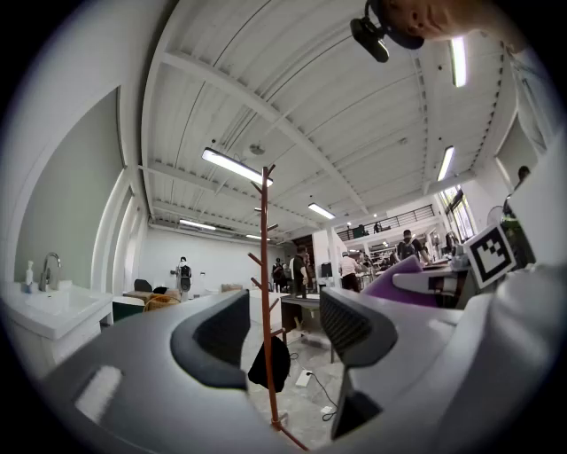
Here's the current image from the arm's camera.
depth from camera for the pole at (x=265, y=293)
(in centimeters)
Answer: approx. 54.3 cm
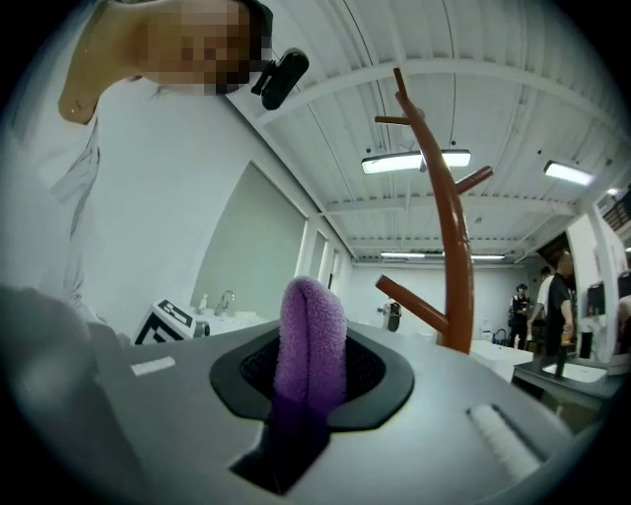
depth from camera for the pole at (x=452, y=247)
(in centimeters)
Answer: approx. 13.4 cm
